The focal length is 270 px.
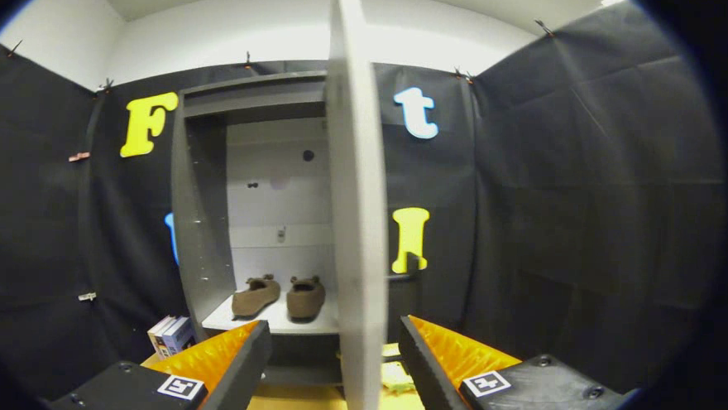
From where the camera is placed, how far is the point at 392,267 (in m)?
1.045

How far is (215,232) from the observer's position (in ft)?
2.120

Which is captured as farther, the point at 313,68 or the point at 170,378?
the point at 313,68

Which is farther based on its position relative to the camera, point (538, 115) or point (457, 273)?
point (457, 273)

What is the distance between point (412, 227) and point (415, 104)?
1.887ft

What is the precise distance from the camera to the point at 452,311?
1.094m

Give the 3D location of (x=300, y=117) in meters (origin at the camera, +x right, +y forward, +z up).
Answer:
(-0.177, 0.727, 0.290)

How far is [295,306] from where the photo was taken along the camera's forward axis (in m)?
0.568

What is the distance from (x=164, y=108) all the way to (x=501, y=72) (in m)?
1.358

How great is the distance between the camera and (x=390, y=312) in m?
1.056

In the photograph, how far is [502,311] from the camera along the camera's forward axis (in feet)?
3.030

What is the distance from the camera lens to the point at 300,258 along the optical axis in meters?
0.783

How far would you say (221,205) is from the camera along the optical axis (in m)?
0.699

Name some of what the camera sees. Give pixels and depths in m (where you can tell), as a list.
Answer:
- pale shelf (239, 319)
- cabinet door (356, 230)
- shoes (305, 302): 0.582 m

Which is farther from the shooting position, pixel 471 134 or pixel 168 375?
pixel 471 134

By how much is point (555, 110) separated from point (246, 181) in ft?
3.331

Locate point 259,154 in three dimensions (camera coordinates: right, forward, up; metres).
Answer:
(-0.311, 0.758, 0.176)

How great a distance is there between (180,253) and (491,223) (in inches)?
41.97
